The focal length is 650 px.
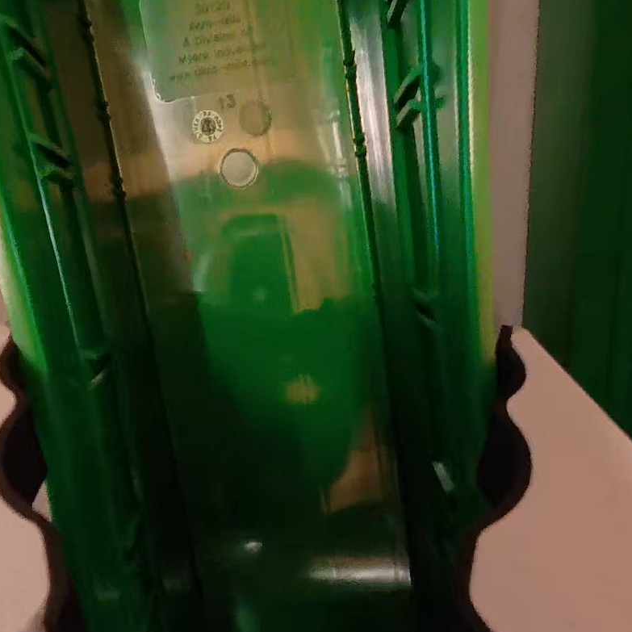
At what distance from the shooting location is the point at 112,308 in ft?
0.532

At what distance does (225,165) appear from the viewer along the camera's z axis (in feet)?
0.632

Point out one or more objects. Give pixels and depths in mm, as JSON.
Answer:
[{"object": "narrow green bin", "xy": [228, 131], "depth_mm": 192}]

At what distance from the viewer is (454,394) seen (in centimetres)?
13.8

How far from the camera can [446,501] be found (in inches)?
5.93
